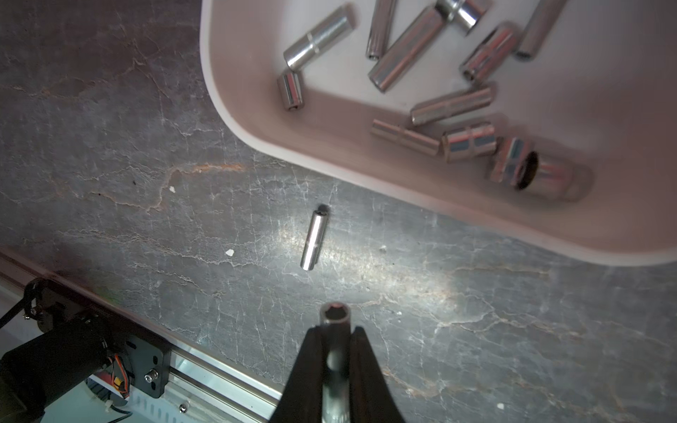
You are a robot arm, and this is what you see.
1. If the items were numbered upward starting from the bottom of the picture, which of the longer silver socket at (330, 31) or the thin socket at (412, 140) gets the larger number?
the longer silver socket
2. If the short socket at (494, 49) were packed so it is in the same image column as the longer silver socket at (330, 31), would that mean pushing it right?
no
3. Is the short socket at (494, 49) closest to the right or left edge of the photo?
right
